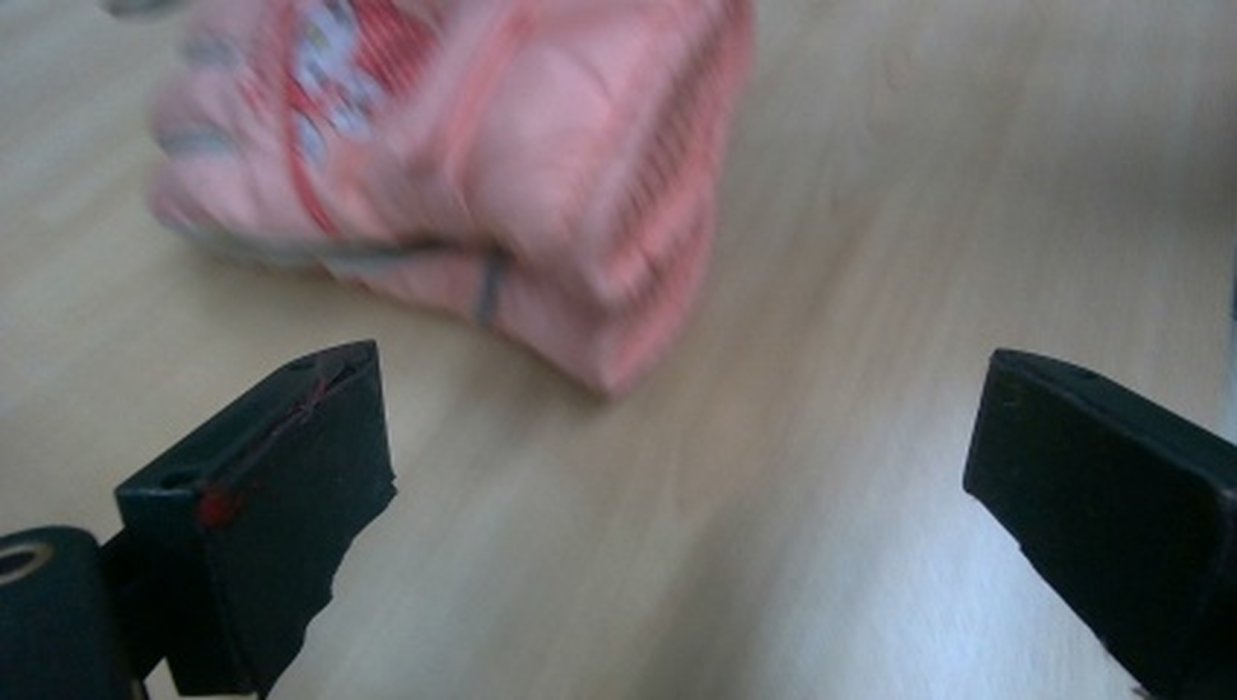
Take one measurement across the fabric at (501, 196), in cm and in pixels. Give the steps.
Actual size ≈ 18.2 cm
Edge pixels: (150, 196), (713, 196)
Size in pixels = 713 - 150 = 563 px
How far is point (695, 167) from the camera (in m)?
0.180
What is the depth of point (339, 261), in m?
0.208
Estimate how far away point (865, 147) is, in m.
0.257
